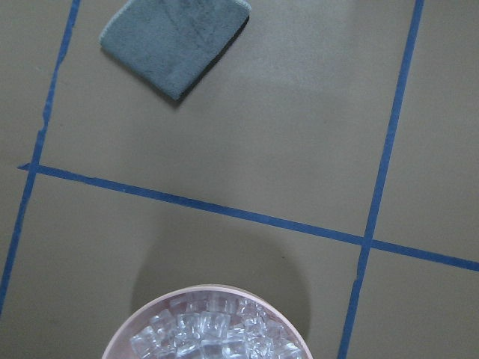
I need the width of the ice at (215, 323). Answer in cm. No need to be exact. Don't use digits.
Three centimetres.
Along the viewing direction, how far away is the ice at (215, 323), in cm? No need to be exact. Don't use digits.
Thirty-four centimetres.
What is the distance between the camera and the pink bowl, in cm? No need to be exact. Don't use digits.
Thirty-two centimetres.
